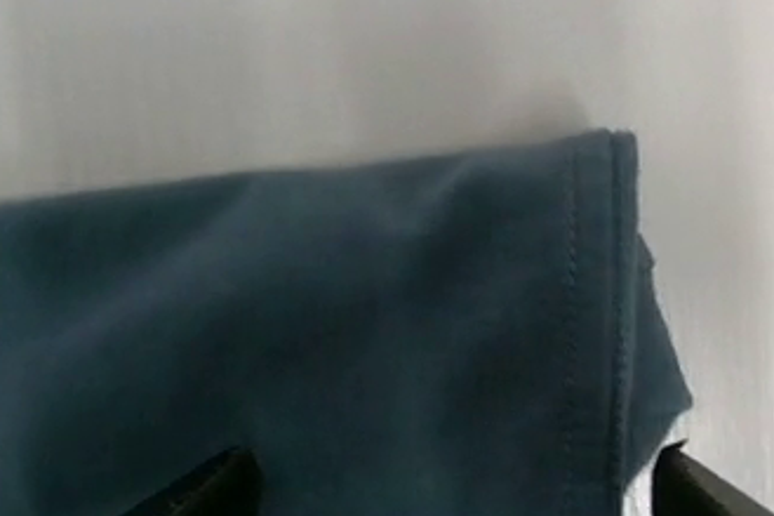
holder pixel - Not found
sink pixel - Sink not found
